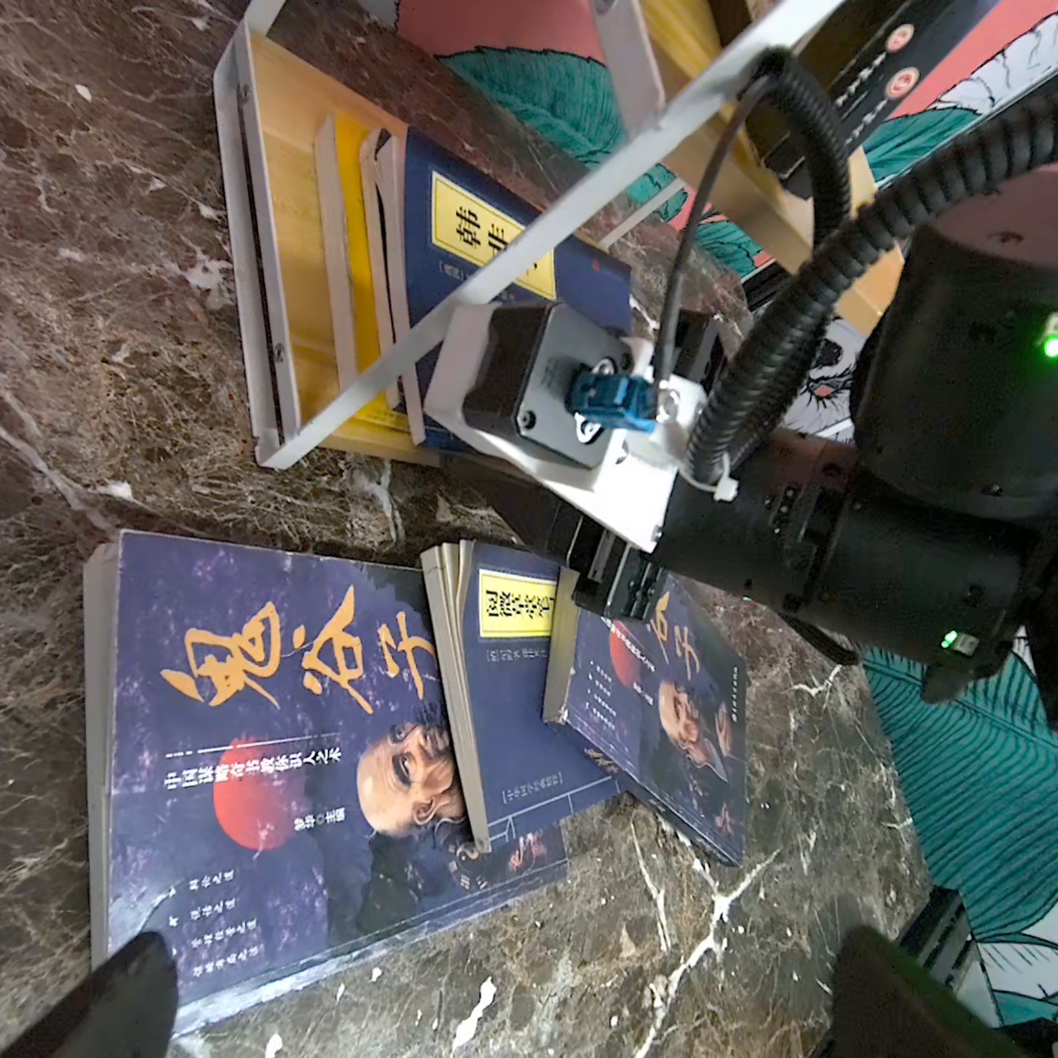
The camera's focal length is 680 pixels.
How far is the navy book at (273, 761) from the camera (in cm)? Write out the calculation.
Actual span ≈ 15.7 cm
Opposite edges: (185, 538), (353, 962)
Apparent span = √((353 − 185)² + (962 − 538)²) = 456 px
Distance from the camera = focal length × actual span ÷ apparent span = 680 × 15.7 ÷ 456 = 23.4 cm
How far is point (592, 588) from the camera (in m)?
0.239
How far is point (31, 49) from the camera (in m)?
0.281
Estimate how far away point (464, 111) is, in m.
0.511
